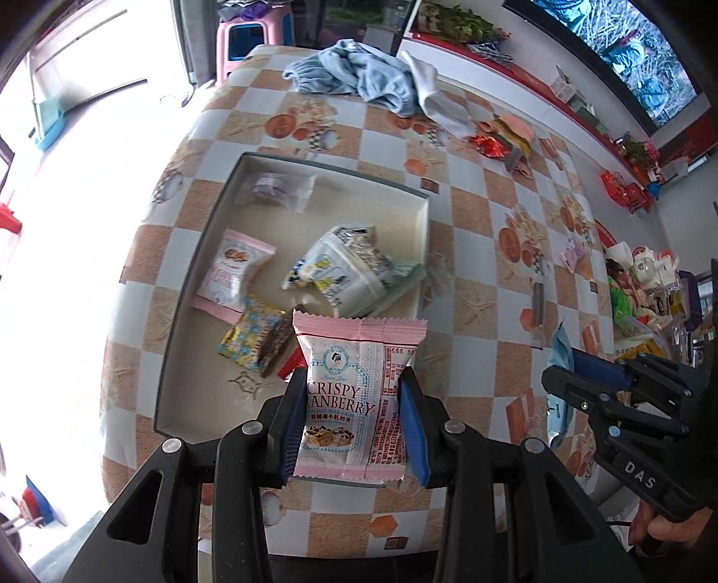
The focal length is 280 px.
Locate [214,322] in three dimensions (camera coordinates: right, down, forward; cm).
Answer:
(-12.7, 1.6, 23.1)

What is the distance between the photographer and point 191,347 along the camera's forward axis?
0.221 m

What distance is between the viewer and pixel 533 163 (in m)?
0.390

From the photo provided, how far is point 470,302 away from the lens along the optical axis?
290 millimetres

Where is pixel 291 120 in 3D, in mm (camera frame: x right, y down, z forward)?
(-82, -248, 303)

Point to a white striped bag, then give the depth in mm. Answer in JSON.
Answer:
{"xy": [350, 273], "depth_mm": 205}

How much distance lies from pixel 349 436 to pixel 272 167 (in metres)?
0.268

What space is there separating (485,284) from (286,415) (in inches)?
11.28

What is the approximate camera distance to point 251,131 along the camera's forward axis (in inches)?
11.27

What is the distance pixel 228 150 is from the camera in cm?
27.3

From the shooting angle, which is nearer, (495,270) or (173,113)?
(495,270)

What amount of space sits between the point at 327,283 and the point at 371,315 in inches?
2.16

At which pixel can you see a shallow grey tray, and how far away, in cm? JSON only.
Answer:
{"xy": [179, 323], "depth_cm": 20.5}

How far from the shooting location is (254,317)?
0.221 metres

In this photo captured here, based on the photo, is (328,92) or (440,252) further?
(328,92)

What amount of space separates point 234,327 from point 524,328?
32.6 centimetres

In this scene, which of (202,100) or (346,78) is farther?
(202,100)

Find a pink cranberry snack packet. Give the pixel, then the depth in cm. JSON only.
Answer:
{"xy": [356, 395], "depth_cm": 10.5}

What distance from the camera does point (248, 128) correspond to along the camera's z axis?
0.286 m

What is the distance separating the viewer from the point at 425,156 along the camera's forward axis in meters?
0.329
